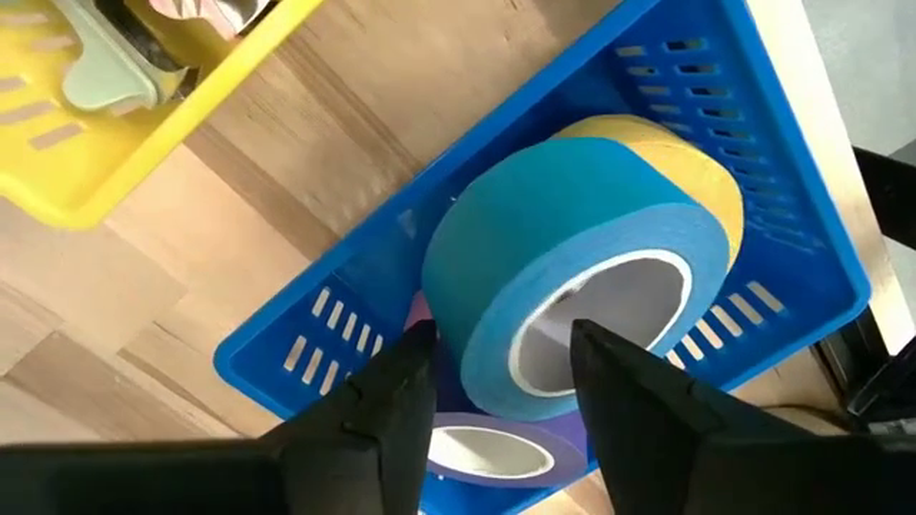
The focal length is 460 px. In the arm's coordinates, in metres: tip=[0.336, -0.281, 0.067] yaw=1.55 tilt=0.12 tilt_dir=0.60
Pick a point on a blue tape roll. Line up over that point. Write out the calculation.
Blue tape roll: pixel (573, 272)
Spot straight below the gripper: (511, 336)
Error right in the image ~ 0.010 m
Error up in the image ~ 0.022 m
Image right, in the arm's axes = (cos(yaw), sin(yaw)) = (cos(1.55), sin(1.55)) = (0.021, 1.000)
Image up, in the arm's axes = (-sin(yaw), cos(yaw)) = (-1.000, 0.021)
Move = error right * image right + error up * image up = 0.010 * (0.021, 1.000) + 0.022 * (-1.000, 0.021) = (-0.022, 0.010) m
Goal = tip + move = (0.336, -0.281) + (-0.022, 0.010) = (0.314, -0.271) m
Length of the move = sqrt((-0.022)**2 + 0.010**2) = 0.024 m
Lined up already (within 0.02 m)? 0.024 >= 0.02, so no
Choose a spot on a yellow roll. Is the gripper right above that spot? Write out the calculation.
Yellow roll: pixel (687, 172)
Spot straight below the gripper: (511, 336)
Error right in the image ~ 0.047 m
Error up in the image ~ 0.033 m
Image right, in the arm's axes = (cos(yaw), sin(yaw)) = (cos(1.55), sin(1.55)) = (0.021, 1.000)
Image up, in the arm's axes = (-sin(yaw), cos(yaw)) = (-1.000, 0.021)
Move = error right * image right + error up * image up = 0.047 * (0.021, 1.000) + 0.033 * (-1.000, 0.021) = (-0.032, 0.048) m
Goal = tip + move = (0.336, -0.281) + (-0.032, 0.048) = (0.304, -0.233) m
Length of the move = sqrt((-0.032)**2 + 0.048**2) = 0.058 m
Lined up (within 0.02 m)? 0.058 >= 0.02, so no
